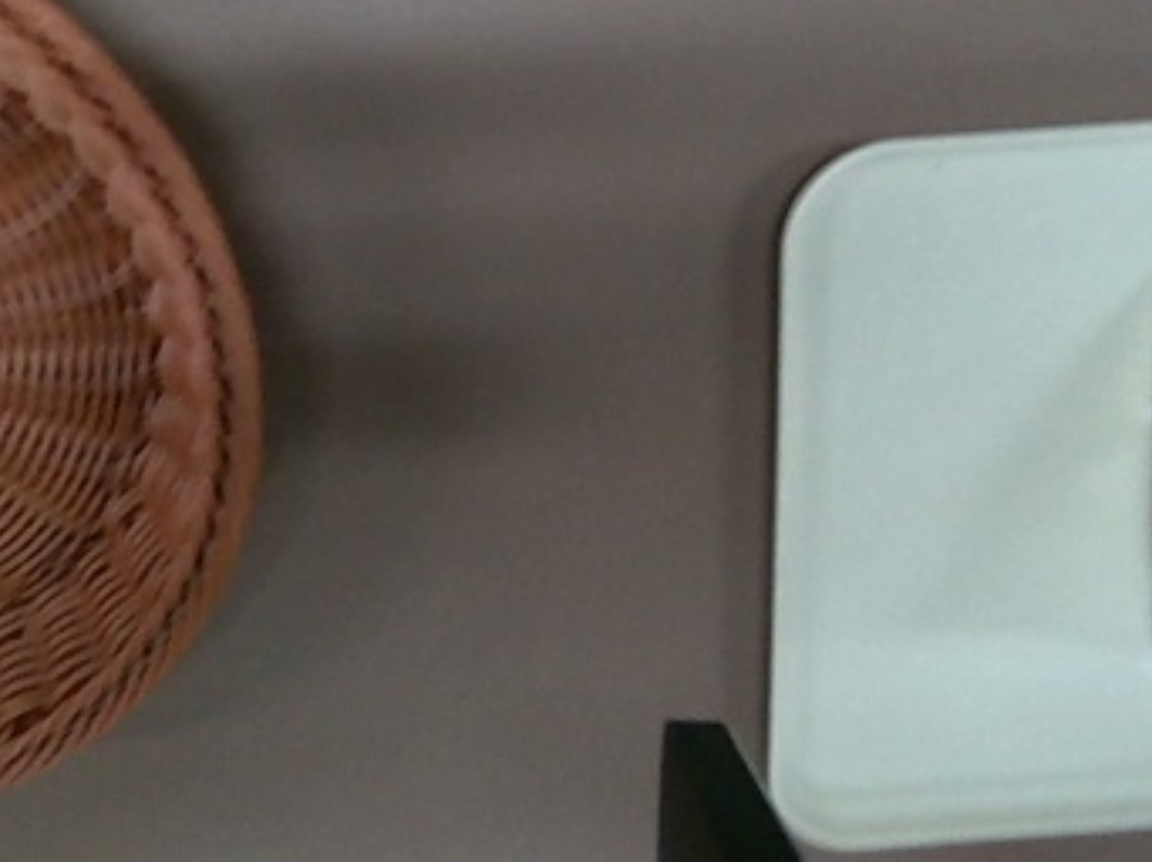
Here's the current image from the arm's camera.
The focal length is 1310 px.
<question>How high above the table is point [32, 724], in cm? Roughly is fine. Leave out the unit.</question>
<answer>5</answer>
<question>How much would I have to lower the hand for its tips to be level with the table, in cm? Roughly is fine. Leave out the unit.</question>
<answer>27</answer>
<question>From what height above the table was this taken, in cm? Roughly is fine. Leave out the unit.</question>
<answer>41</answer>
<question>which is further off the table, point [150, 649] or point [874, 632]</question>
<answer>point [150, 649]</answer>
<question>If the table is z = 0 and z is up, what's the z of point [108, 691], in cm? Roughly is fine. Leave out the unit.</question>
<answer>6</answer>
